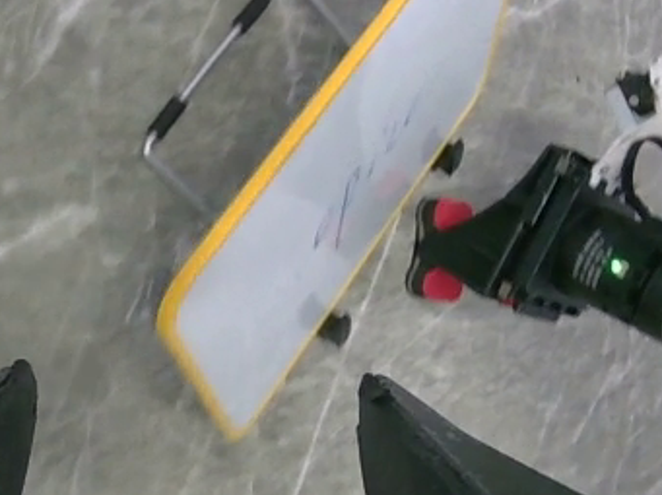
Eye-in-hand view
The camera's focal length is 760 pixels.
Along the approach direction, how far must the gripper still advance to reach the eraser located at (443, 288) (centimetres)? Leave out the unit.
26.4

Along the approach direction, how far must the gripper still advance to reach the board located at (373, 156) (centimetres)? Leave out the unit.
21.8

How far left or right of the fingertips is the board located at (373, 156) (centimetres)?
7.8 to the right

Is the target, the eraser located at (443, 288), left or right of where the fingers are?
right

